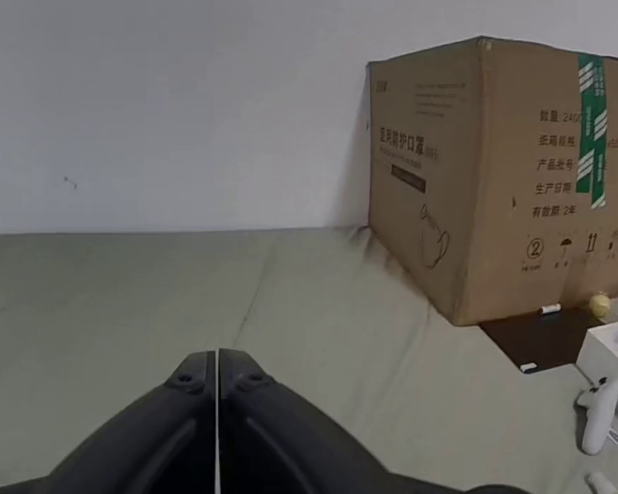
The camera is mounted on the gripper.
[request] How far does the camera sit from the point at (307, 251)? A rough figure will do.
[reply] around 1044 mm
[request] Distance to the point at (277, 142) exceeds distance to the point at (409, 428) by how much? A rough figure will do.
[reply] around 653 mm
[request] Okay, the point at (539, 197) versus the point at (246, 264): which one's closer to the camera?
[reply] the point at (539, 197)
